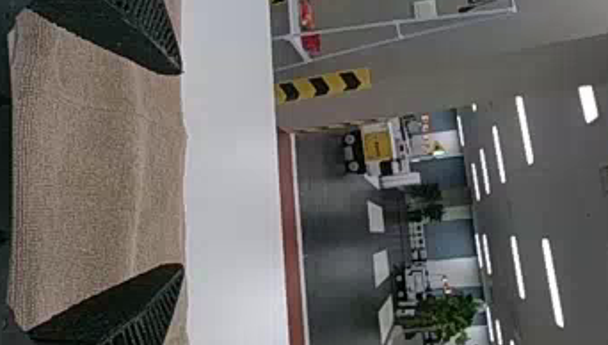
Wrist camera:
How far away does pixel column 320, row 178 sit from the point where this was shot?
Roughly 4.19 m.
For this photo, is pixel column 207, row 109 or pixel column 381, row 205 closer to the camera?
The closer one is pixel column 207, row 109.
What distance separates pixel column 235, row 205 from the camera?
Depth: 0.50 m.
How far back from the lens is pixel column 205, row 22?
Roughly 0.49 m from the viewpoint.
Give the depth of pixel column 384, row 136 relative to the camera.
Estimated at 5.06 m.
